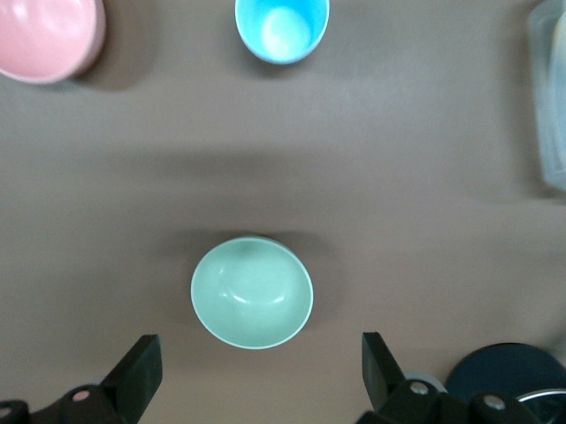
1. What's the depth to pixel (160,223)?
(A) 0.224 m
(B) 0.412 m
(B)
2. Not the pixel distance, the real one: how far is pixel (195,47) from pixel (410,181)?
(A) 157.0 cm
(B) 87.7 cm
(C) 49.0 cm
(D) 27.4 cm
(D)
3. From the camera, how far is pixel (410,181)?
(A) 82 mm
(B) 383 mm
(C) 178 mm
(B)
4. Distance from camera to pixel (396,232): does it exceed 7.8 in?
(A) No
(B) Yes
(B)
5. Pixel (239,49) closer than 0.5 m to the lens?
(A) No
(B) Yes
(B)
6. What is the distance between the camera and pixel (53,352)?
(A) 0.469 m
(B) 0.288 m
(A)
